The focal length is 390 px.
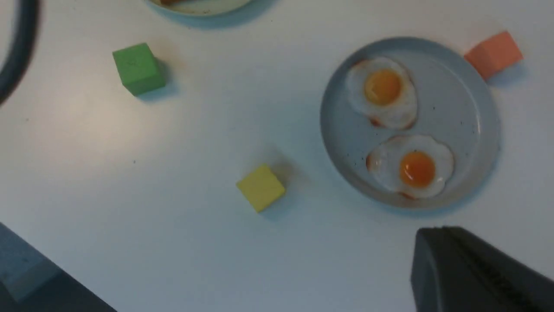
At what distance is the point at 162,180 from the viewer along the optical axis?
427mm

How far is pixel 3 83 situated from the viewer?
0.425 m

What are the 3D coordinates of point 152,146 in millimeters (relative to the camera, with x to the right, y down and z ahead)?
(-137, -13, 431)

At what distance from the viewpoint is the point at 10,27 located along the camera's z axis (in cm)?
43.4

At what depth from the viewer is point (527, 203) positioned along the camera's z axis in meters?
0.454

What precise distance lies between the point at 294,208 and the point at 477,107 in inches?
9.58

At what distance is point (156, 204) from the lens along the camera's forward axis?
0.423 metres

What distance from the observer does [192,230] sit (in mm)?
422

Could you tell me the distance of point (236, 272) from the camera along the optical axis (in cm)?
41.9

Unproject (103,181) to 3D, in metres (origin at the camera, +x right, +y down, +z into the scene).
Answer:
(-0.187, 0.024, 0.422)

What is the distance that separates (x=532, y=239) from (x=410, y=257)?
5.71 inches

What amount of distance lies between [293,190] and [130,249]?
18.4 cm

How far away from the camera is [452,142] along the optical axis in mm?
453

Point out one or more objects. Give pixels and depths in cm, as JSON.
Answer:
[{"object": "grey plate", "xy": [467, 108], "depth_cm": 46.0}]

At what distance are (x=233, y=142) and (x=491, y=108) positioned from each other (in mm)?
293
